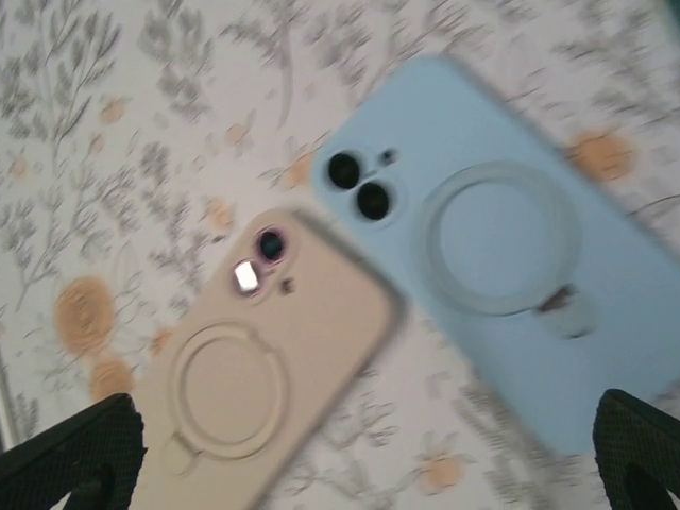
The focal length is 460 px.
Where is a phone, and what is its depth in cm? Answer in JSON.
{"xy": [577, 313], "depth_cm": 15.8}
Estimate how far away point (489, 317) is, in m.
0.167
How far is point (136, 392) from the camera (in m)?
0.218
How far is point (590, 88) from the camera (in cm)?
17.3
